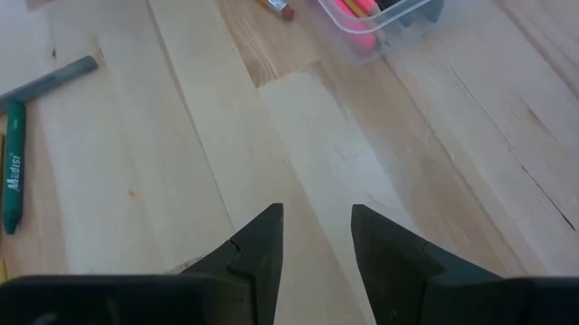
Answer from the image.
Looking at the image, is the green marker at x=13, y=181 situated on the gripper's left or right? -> Left, I think.
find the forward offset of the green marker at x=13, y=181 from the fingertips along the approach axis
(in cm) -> I'd say 6.8 centimetres.
